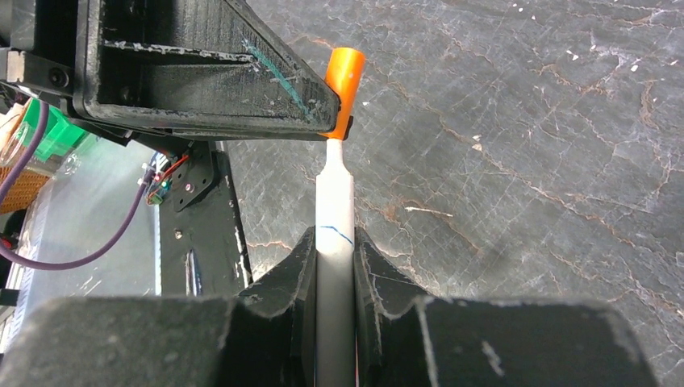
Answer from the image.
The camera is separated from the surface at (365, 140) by 28.6 cm.
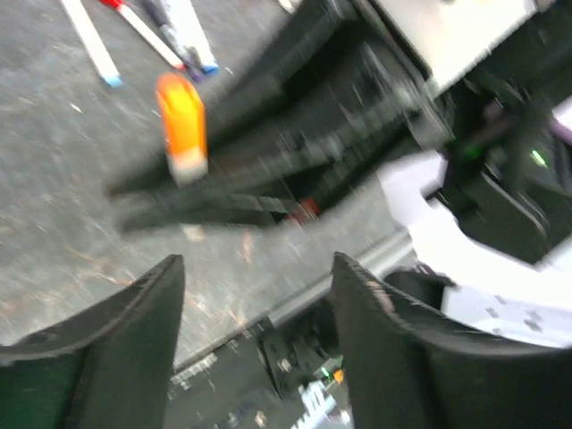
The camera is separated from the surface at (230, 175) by 14.8 cm.
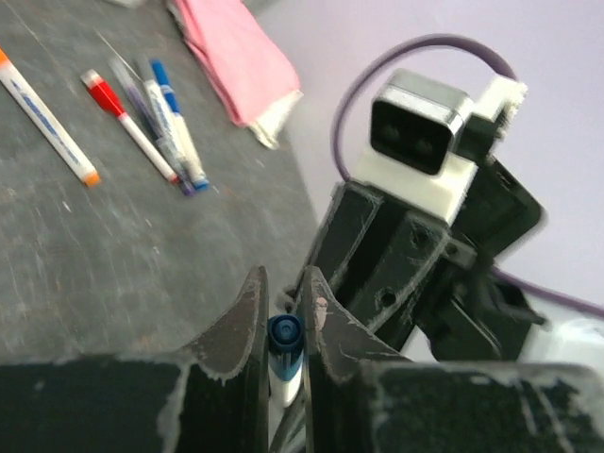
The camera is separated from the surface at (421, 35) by 70.6 cm.
